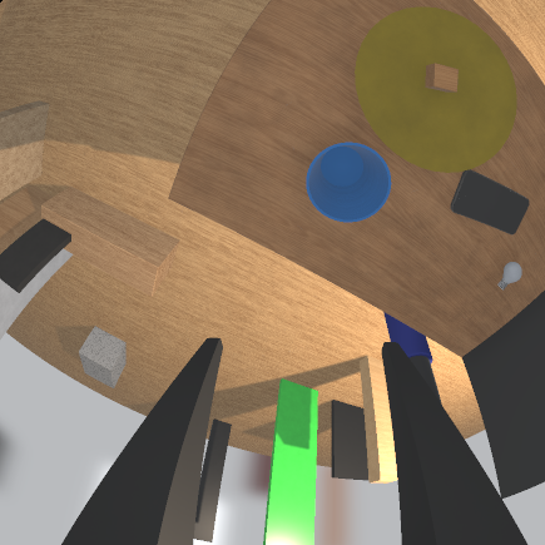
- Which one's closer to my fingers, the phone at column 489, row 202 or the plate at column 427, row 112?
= plate
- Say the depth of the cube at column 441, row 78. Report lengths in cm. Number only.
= 19.5
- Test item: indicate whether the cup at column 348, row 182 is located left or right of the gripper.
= right
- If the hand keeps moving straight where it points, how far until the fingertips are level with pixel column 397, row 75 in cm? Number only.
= 27.7
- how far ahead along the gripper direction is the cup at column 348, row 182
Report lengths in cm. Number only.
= 28.2
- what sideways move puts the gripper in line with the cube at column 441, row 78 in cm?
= right: 15.4
